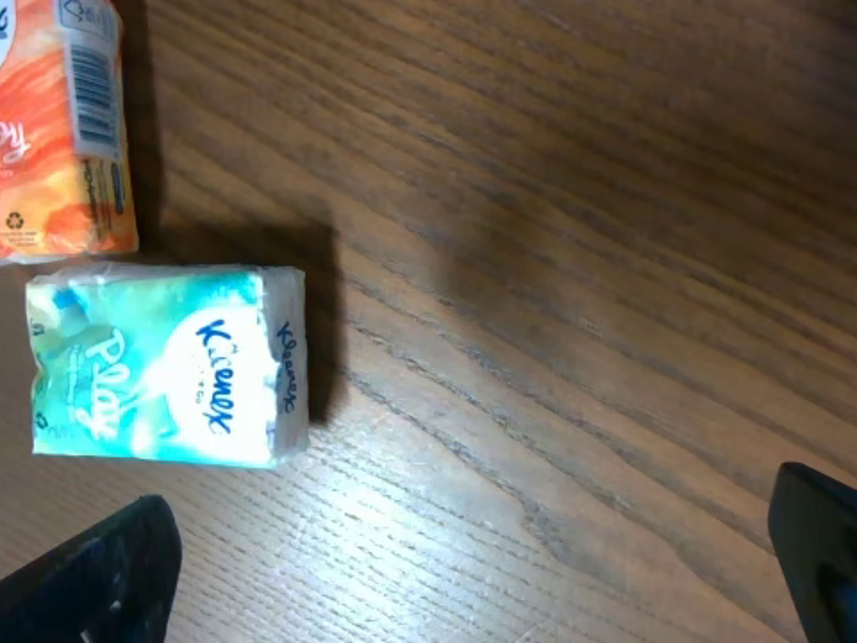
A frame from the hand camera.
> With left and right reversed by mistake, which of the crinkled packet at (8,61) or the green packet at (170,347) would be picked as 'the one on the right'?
the crinkled packet
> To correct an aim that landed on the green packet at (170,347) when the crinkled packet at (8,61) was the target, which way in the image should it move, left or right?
left
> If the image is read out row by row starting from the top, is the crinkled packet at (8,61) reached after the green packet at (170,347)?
no
